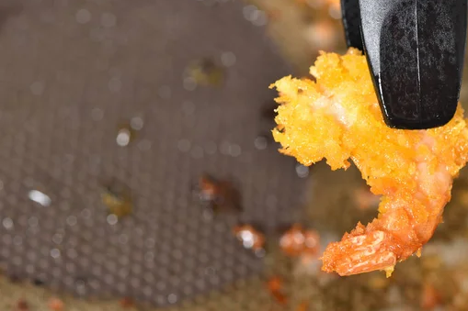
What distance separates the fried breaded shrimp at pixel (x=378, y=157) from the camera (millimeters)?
Approximately 182 mm.
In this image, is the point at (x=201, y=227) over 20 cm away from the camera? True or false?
true
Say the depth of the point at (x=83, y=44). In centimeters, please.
Roughly 26.7 cm from the viewpoint.
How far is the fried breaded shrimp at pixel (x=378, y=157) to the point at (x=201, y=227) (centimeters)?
roughly 9.7 cm
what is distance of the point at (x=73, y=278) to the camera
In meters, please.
Depth: 0.256 m.
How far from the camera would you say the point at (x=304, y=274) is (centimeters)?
26.3 cm or so.
